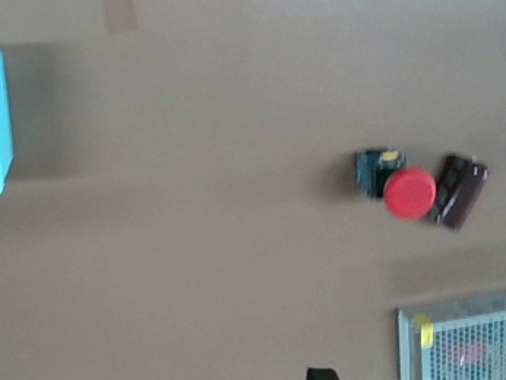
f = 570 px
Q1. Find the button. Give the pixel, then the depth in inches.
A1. (407,192), 16.2 inches

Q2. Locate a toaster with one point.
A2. Not in frame.

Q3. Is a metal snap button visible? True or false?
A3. False.

